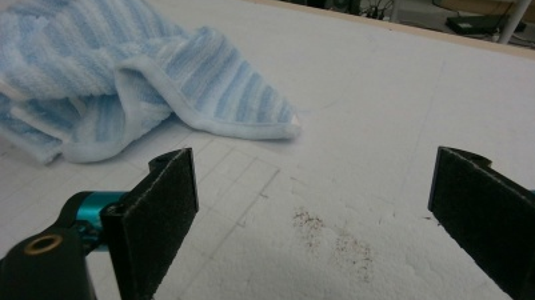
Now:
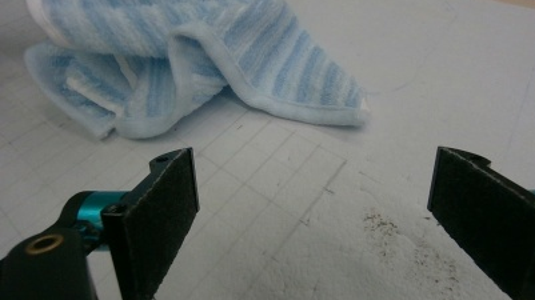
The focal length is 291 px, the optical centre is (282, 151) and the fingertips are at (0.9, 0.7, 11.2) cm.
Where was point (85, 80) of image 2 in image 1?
[30, 109]
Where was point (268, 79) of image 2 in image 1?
[211, 103]
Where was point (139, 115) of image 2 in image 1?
[88, 140]
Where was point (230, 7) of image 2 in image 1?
[172, 42]
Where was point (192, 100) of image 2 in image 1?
[141, 125]
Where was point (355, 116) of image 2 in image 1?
[286, 130]
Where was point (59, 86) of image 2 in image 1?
[2, 115]
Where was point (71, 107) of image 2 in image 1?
[15, 135]
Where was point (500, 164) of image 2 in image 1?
[409, 164]
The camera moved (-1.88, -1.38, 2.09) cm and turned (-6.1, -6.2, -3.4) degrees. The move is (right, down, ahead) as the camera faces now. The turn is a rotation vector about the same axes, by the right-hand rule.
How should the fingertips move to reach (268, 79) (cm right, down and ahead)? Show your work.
Same point in image 1: (211, 103)
Lens distortion: small
With the camera's turn undone = (211, 103) rotated by (6.1, 6.2, 3.4) degrees = (246, 69)
Shift in x = 246 - 268 = -22 px
Pixels from centre = 246 - 282 = -36 px
Depth = (focal length × move right - pixels from centre × move ahead) / shift = (291 × (-1.88) - (-36) × 2.09) / (-22) = (-547.08 - (-75.24)) / (-22) = -471.84 / (-22) = 21.4 cm
Right of the camera = (x - centre x) × depth / focal length = (268 - 282) × 21.4 / 291 = -1.0 cm
Down from the camera = (y - centre y) × depth / focal length = (79 - 151) × 21.4 / 291 = -5.3 cm
Offset = (right, down, depth) - fingertips = (-1.0, -5.3, 21.4) - (0.9, 0.7, 11.2) = (-1.9, -6.0, 10.2) cm
Between the fingers? no
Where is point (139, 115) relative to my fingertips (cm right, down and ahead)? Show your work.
Same point in image 1: (88, 140)
Lens distortion: small
With the camera's turn undone = (88, 140) rotated by (6.1, 6.2, 3.4) degrees = (131, 100)
Shift in y = 100 - 115 = -15 px
Pixels from centre = 100 - 151 = -51 px
Depth = (focal length × move down - pixels from centre × move ahead) / shift = (291 × (-1.38) - (-51) × 2.09) / (-15) = (-401.58 - (-106.59)) / (-15) = -294.99 / (-15) = 19.7 cm
Right of the camera = (x - centre x) × depth / focal length = (139 - 282) × 19.7 / 291 = -9.7 cm
Down from the camera = (y - centre y) × depth / focal length = (115 - 151) × 19.7 / 291 = -2.4 cm
Offset = (right, down, depth) - fingertips = (-9.7, -2.4, 19.7) - (0.9, 0.7, 11.2) = (-10.6, -3.1, 8.5) cm
Between the fingers? no
